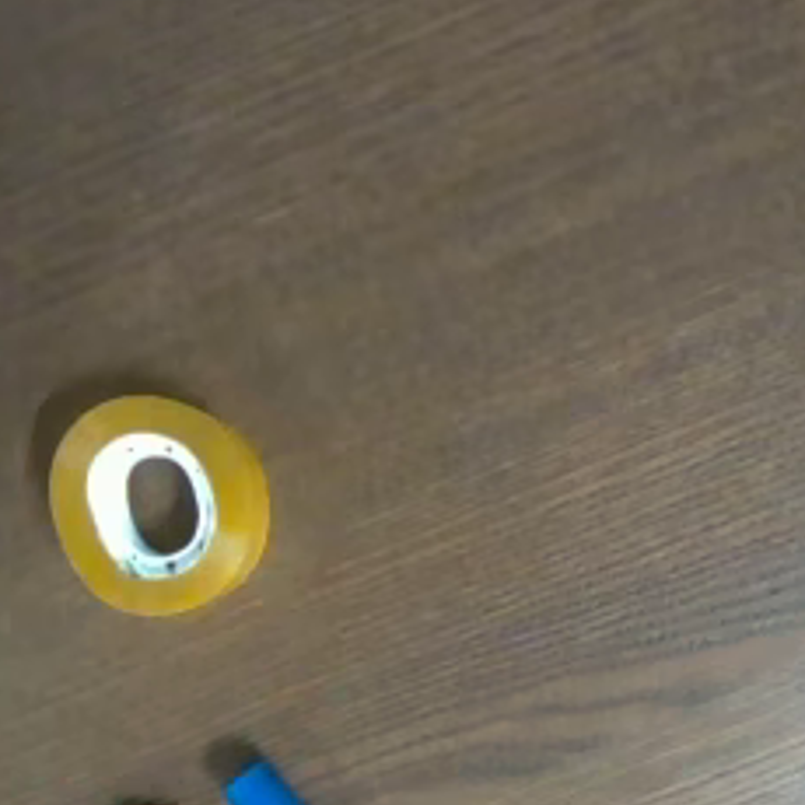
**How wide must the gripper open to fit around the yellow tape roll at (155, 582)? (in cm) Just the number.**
5.6

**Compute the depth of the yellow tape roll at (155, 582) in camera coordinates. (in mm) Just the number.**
294

